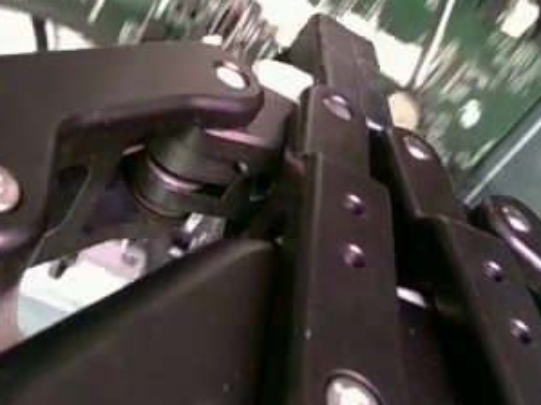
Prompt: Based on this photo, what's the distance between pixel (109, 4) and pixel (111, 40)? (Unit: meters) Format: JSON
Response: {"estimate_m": 0.013}

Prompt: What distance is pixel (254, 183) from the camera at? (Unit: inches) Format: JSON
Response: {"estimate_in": 4.7}

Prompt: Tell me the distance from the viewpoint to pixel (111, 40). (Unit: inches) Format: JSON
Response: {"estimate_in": 9.2}

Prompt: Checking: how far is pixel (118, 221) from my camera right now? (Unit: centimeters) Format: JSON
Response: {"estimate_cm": 11.0}

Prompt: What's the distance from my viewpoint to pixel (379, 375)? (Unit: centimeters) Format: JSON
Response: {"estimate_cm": 7.3}

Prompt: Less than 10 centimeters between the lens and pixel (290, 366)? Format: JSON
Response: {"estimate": true}

